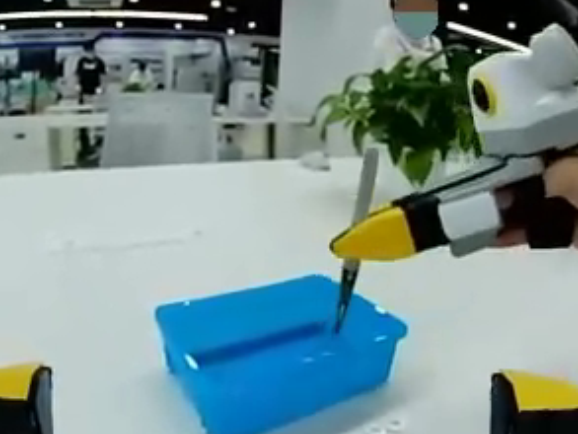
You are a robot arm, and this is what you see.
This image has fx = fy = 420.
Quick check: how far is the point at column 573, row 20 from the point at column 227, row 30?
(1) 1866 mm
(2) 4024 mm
(2)
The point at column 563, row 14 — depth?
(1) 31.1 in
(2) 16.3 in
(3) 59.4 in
(3)
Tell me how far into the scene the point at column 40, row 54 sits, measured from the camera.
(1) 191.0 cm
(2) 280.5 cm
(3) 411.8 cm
(3)
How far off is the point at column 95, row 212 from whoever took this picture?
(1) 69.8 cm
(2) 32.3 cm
(1)
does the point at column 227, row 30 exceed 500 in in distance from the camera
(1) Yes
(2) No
(2)
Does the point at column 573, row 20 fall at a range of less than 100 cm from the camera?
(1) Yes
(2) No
(2)
